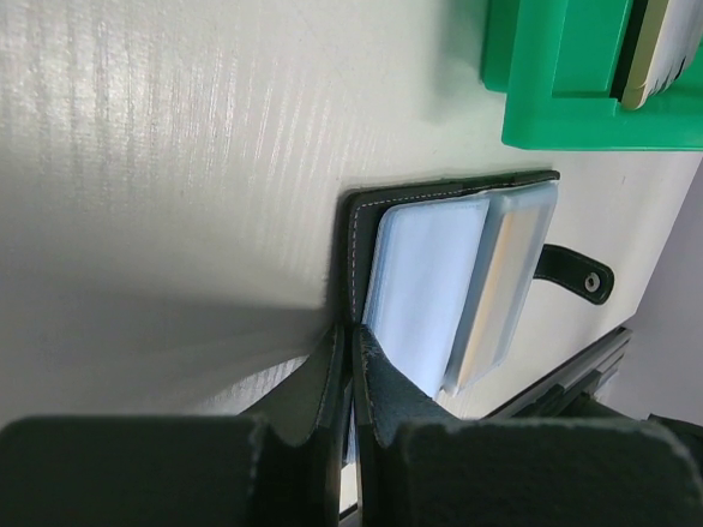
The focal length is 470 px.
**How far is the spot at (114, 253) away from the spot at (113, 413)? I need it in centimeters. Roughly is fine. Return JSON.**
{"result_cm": 4}

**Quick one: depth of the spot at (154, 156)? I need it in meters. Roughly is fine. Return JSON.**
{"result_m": 0.09}

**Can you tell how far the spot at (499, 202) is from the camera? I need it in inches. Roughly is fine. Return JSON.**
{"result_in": 7}

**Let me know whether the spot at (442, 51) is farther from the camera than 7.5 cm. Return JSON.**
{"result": true}

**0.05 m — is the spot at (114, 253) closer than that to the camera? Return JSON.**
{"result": false}

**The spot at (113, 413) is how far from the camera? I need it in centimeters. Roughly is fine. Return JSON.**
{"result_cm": 10}

